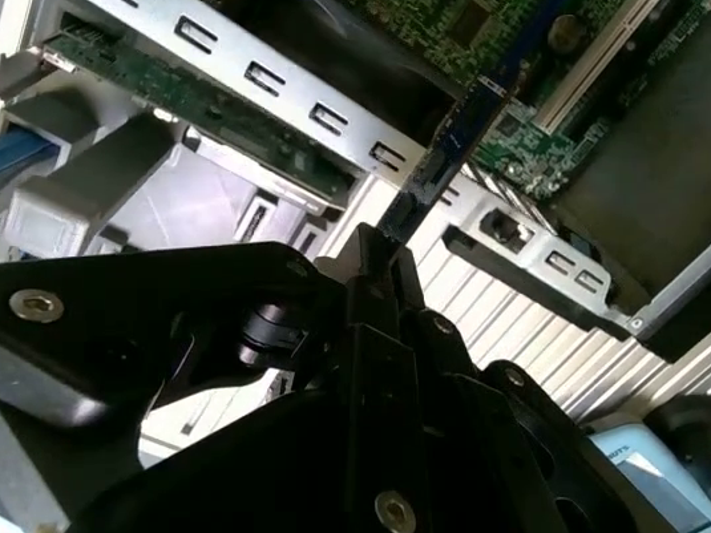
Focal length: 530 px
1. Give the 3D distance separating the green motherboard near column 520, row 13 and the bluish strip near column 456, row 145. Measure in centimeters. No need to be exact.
approx. 20cm
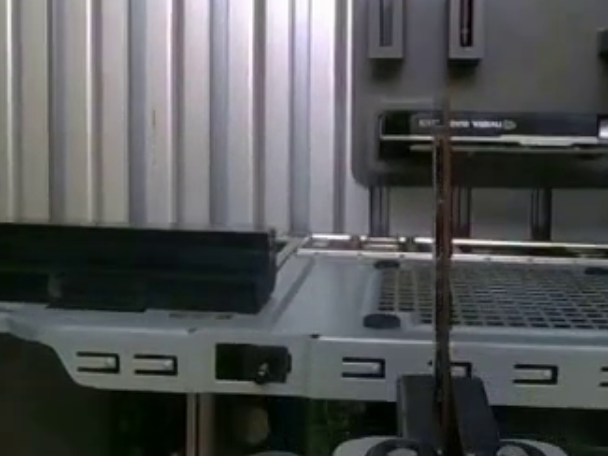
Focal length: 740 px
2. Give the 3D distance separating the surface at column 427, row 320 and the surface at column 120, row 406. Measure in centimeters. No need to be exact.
approx. 21cm
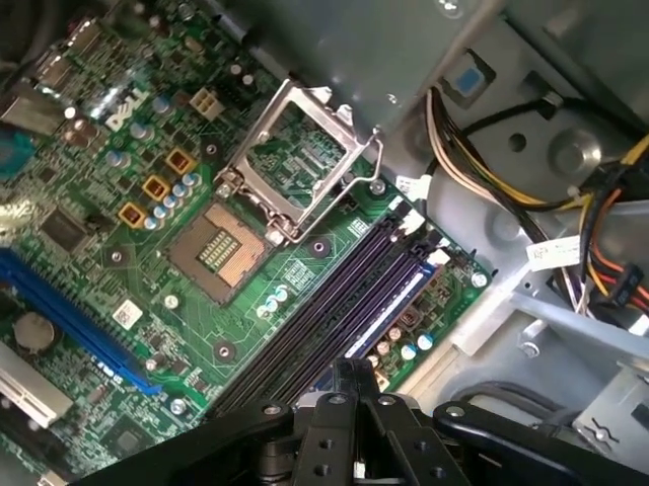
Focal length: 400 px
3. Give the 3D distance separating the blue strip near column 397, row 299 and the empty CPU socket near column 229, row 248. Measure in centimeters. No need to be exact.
approx. 9cm
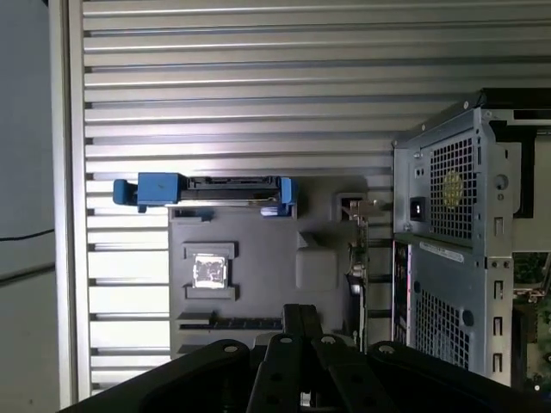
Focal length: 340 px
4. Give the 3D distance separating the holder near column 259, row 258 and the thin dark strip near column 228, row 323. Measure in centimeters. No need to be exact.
approx. 8cm
